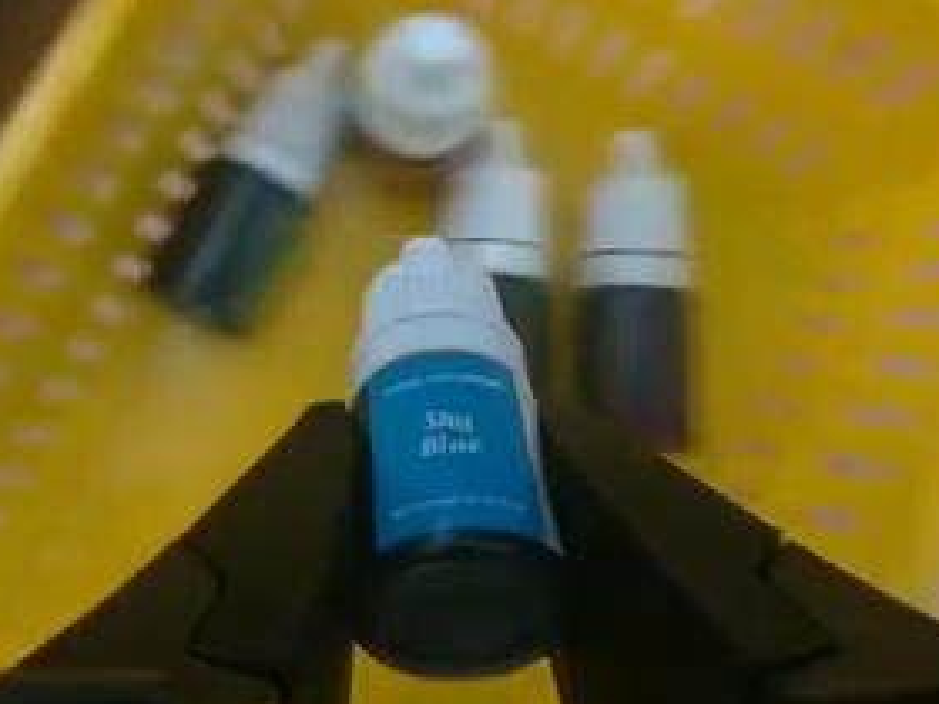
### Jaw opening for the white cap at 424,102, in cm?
1.9 centimeters

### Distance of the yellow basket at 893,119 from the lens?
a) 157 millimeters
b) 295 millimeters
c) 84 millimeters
a) 157 millimeters

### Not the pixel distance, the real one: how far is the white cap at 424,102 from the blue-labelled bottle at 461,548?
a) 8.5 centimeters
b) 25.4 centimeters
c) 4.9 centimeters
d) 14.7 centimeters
a) 8.5 centimeters

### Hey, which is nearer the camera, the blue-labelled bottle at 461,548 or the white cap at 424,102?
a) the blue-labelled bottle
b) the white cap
a) the blue-labelled bottle

